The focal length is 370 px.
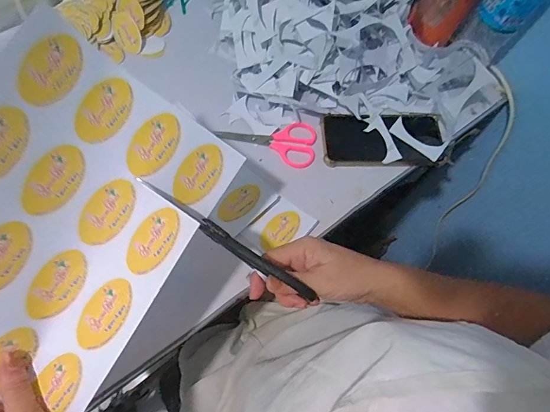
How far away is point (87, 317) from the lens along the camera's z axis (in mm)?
301

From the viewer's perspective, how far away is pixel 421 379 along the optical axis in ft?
0.771

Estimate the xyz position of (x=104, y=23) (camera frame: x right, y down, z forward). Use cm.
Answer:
(-26.8, -28.6, 55.3)

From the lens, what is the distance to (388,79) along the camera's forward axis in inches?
21.57

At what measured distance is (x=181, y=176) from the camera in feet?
1.098

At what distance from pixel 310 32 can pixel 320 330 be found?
0.384 meters

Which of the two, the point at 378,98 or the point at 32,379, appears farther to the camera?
the point at 378,98

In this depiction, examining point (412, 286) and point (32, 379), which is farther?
point (412, 286)

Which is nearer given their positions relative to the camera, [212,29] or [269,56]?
[269,56]

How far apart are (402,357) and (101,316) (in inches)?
9.38

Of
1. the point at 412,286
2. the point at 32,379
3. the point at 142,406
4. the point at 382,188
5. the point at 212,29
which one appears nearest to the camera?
the point at 32,379

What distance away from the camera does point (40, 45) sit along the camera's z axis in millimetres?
266

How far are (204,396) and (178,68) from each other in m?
0.483

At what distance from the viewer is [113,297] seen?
30.4 cm

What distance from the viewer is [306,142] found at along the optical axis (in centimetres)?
51.5

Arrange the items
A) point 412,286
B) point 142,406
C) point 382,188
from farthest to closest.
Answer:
point 142,406, point 382,188, point 412,286

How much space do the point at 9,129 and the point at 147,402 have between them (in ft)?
3.492

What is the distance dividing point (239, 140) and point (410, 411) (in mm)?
373

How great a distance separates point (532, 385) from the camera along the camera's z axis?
0.234 metres

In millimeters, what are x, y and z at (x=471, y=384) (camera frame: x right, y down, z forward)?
(119, 109, 232)

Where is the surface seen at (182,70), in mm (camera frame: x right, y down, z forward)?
(-143, -209, 552)

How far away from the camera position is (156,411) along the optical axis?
42.36 inches

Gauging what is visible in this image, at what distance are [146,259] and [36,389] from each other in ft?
0.453
